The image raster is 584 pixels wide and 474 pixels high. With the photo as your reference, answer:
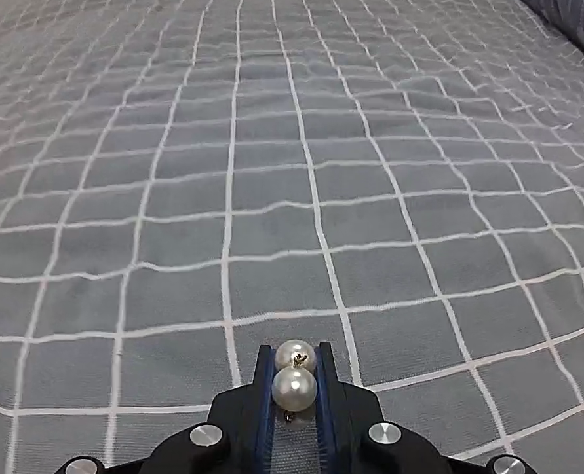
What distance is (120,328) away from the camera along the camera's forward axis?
163mm

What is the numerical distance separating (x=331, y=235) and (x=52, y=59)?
469 mm

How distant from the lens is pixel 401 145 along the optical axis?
0.279 meters

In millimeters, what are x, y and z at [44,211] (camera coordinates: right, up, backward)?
(-153, 18, -217)

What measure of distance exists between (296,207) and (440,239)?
8.1 centimetres

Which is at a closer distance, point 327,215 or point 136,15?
point 327,215

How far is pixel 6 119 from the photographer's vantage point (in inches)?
12.51

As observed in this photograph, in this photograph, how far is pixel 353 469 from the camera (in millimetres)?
70

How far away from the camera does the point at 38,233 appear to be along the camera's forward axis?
0.203 meters

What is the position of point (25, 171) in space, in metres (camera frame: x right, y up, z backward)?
(-0.196, 0.052, -0.249)

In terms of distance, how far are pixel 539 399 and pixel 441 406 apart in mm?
49

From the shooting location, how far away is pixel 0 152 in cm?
27.1

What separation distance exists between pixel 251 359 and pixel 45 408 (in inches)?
3.60

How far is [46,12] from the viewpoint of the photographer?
58.1 cm

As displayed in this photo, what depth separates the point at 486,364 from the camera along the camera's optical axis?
0.507ft

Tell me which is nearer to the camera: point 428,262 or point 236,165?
point 428,262

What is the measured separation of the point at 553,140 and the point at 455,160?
0.461ft

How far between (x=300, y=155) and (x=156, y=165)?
9.5 centimetres

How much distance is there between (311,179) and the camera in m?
0.244

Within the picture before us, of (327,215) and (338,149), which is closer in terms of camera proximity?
(327,215)

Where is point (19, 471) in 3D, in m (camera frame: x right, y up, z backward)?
(-0.109, -0.090, -0.112)

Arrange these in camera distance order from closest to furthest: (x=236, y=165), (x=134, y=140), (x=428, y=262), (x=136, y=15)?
(x=428, y=262) → (x=236, y=165) → (x=134, y=140) → (x=136, y=15)

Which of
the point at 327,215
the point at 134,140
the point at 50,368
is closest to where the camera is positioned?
the point at 50,368
